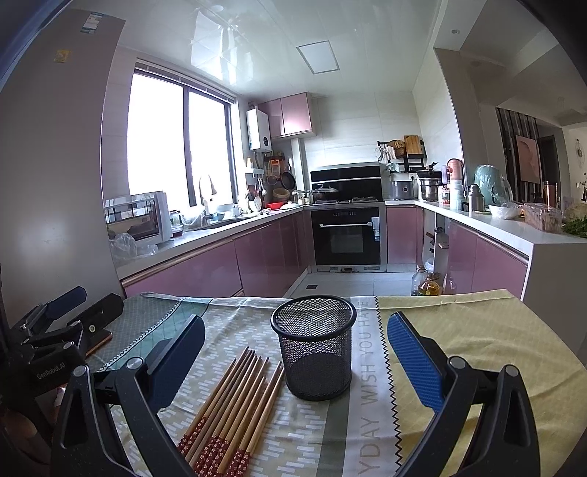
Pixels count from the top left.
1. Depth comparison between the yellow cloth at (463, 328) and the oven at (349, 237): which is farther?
The oven
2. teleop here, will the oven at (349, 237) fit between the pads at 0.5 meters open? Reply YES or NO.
NO
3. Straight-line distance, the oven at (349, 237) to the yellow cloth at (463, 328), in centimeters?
About 221.4 centimeters
